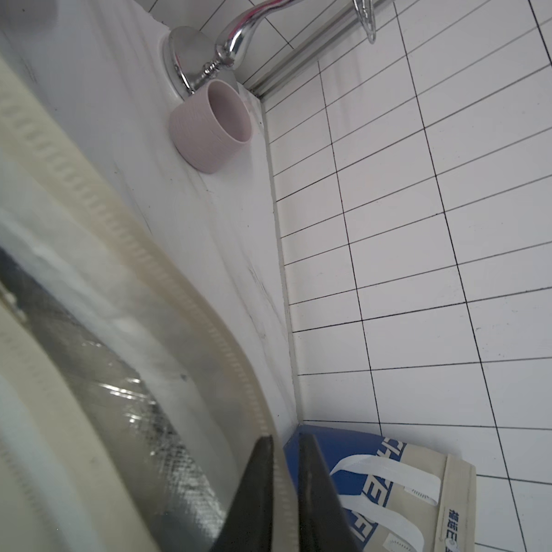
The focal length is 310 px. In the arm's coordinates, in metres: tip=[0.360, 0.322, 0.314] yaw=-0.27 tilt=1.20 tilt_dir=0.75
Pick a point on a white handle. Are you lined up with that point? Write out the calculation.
White handle: at (421, 481)
Where the gripper would land if lowered straight down: (0, 439)
Offset right in the image ≈ 0.361 m
Offset up in the image ≈ -0.040 m
Image right, in the arm's axes = (cos(yaw), sin(yaw)) = (cos(-0.27), sin(-0.27)) = (0.964, -0.267)
Image up, in the arm's axes = (-sin(yaw), cos(yaw)) = (0.267, 0.964)
Move = offset right × image right + offset up × image up = 0.361 × (0.964, -0.267) + (-0.040) × (0.267, 0.964) = (0.337, -0.135) m
Goal = tip + move = (0.360, 0.322) + (0.337, -0.135) = (0.697, 0.187) m
Length of the move = √(0.337² + (-0.135)²) = 0.363 m
Lined up (within 0.02 m)? 0.363 ≥ 0.02, so no
